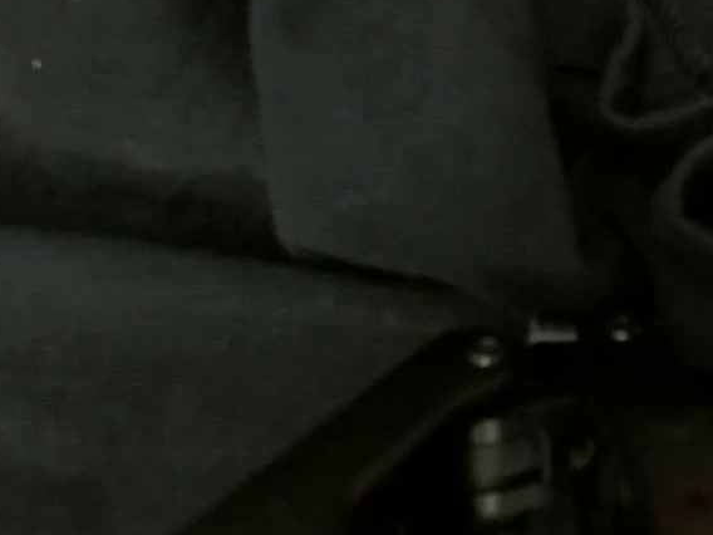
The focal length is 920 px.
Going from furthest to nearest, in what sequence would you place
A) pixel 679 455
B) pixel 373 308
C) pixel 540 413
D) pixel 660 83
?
pixel 373 308, pixel 660 83, pixel 540 413, pixel 679 455

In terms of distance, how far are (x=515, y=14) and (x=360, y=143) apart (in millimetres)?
33

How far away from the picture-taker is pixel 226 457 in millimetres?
172

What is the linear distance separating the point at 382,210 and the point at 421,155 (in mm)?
11

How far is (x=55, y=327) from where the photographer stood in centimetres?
18.0

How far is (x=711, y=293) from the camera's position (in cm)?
13.2

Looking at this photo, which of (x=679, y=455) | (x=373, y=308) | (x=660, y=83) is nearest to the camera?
(x=679, y=455)

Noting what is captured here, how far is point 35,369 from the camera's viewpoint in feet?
0.596

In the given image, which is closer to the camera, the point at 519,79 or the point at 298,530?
the point at 298,530

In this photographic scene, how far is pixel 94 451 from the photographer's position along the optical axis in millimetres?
179

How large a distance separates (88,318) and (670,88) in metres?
0.110

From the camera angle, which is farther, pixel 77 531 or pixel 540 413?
pixel 77 531

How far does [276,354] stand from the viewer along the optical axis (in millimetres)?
168

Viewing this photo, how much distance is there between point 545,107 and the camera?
14.5 centimetres

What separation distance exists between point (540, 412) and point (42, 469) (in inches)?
4.03

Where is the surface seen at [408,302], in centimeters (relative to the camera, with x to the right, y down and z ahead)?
(0.9, 0.6, 16.3)

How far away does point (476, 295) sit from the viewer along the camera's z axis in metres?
0.155

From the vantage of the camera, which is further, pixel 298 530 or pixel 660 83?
pixel 660 83

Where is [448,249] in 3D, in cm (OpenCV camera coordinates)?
(1.5, -0.3, 15.0)

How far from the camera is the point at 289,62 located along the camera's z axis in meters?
0.158

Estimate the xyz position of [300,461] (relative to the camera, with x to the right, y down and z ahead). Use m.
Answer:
(-0.005, 0.020, 0.102)

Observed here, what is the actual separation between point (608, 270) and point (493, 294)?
20mm

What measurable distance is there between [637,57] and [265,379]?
8.5cm
